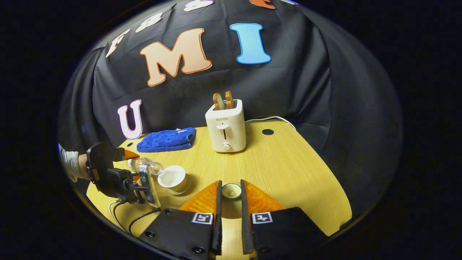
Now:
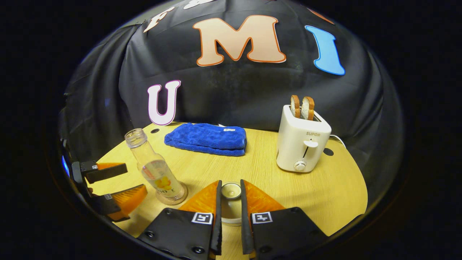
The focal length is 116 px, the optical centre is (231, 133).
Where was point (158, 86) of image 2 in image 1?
[125, 107]
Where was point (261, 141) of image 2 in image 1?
[207, 134]
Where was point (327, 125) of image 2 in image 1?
[239, 109]
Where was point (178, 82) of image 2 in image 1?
[139, 101]
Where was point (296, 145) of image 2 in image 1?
[215, 130]
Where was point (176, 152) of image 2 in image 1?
[146, 155]
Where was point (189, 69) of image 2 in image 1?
[144, 89]
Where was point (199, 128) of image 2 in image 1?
[160, 135]
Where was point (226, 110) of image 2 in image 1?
[179, 116]
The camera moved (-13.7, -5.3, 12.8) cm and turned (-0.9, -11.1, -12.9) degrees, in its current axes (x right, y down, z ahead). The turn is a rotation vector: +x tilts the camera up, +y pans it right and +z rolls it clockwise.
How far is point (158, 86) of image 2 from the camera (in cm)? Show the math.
Match in image 1: (125, 107)
Lens distortion: too large to triangulate
Depth ≈ 59.1 cm
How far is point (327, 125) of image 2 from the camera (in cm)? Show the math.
Match in image 1: (239, 109)
Lens distortion: too large to triangulate
Depth ≈ 22.3 cm
